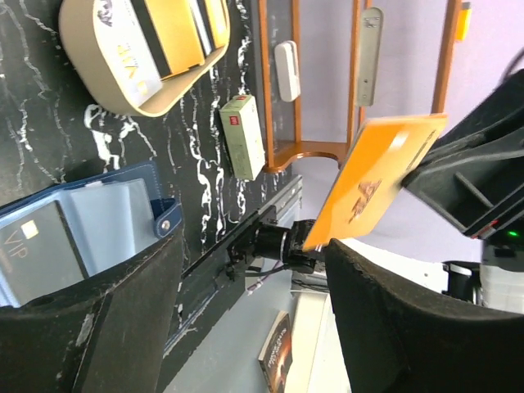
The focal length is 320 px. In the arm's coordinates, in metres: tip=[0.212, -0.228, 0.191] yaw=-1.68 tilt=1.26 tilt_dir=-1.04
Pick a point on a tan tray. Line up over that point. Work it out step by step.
Tan tray: pixel (79, 32)
Going straight down, the gripper lands at: (15, 201)
Error right in the image ≈ 0.046 m
Error up in the image ≈ 0.110 m
Image right, in the arm's axes = (cos(yaw), sin(yaw)) = (cos(-1.68), sin(-1.68)) = (-0.109, -0.994)
Image up, in the arm's axes = (-sin(yaw), cos(yaw)) = (0.994, -0.109)
Move = error right * image right + error up * image up = 0.046 * (-0.109, -0.994) + 0.110 * (0.994, -0.109) = (0.104, -0.058) m
Goal = tip + move = (0.212, -0.228) + (0.104, -0.058) = (0.316, -0.286) m
Length of the move = sqrt(0.104^2 + (-0.058)^2) = 0.119 m
Lined up before the move (within 0.02 m)? 0.119 >= 0.02, so no
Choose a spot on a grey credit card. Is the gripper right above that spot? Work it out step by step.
Grey credit card: pixel (41, 261)
Going straight down, the gripper lands at: (15, 201)
Error right in the image ≈ 0.004 m
Error up in the image ≈ -0.044 m
Image right, in the arm's axes = (cos(yaw), sin(yaw)) = (cos(-1.68), sin(-1.68)) = (-0.109, -0.994)
Image up, in the arm's axes = (-sin(yaw), cos(yaw)) = (0.994, -0.109)
Move = error right * image right + error up * image up = 0.004 * (-0.109, -0.994) + (-0.044) * (0.994, -0.109) = (-0.044, 0.001) m
Goal = tip + move = (0.212, -0.228) + (-0.044, 0.001) = (0.168, -0.227) m
Length of the move = sqrt((-0.044)^2 + 0.001^2) = 0.044 m
Lined up (within 0.02 m)? 0.044 >= 0.02, so no
